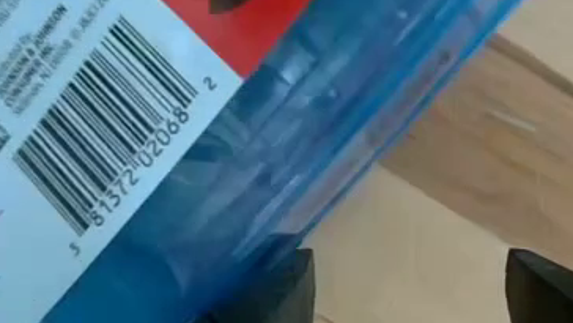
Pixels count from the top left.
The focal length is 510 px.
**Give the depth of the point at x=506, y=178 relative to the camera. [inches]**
From the lens, the point at x=506, y=178 is about 5.0 inches away.

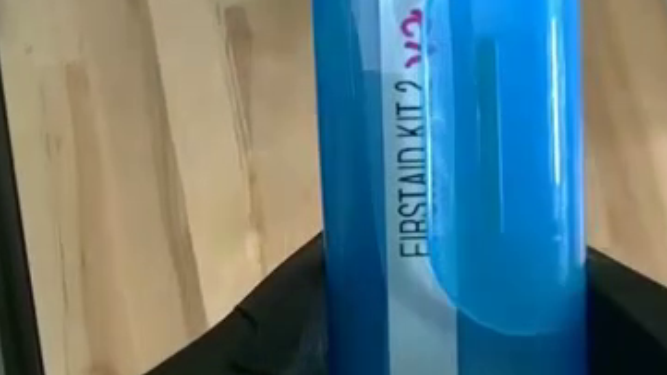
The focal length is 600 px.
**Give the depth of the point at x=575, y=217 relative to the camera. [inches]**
From the lens, the point at x=575, y=217 is about 3.0 inches away.

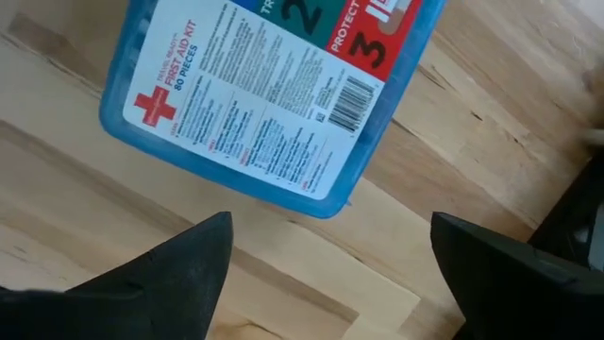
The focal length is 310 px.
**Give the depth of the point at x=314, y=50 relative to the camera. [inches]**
From the lens, the point at x=314, y=50 is about 5.9 inches away.

